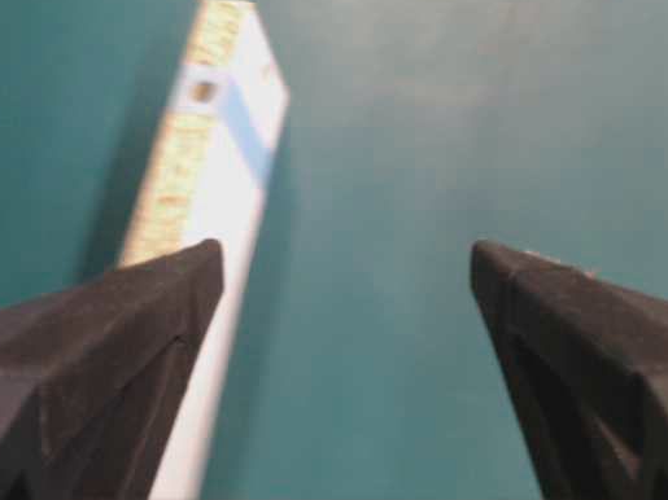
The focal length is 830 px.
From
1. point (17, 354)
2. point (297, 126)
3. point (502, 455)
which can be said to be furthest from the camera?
point (297, 126)

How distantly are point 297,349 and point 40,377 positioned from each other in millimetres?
194

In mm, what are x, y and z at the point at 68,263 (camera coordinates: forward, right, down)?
(292, -95, 5)

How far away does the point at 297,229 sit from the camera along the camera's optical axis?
284 mm

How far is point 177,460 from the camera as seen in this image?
24.8 cm

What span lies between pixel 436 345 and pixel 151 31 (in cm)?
16.7

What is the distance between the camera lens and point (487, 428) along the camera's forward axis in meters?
0.253

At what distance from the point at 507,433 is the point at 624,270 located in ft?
0.208

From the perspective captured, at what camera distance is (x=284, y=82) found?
0.304 m

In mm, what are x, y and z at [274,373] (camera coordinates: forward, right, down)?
(267, -19, 40)

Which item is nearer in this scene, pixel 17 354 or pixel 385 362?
pixel 17 354

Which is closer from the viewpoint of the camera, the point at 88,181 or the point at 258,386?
the point at 258,386

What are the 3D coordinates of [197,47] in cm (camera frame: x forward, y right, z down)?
(25.2, -4.2, -6.3)

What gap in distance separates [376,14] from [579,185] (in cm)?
10.0

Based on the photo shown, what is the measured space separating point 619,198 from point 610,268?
0.081ft

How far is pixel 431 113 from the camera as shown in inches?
11.47

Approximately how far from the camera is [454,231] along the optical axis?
0.275 metres

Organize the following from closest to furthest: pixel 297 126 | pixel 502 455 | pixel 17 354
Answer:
pixel 17 354, pixel 502 455, pixel 297 126

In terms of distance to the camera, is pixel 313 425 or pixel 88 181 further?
pixel 88 181

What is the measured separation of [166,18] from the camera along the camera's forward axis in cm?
32.3

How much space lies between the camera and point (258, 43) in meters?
0.269

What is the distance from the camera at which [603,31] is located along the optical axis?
0.292 meters

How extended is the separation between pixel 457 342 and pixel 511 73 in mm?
99
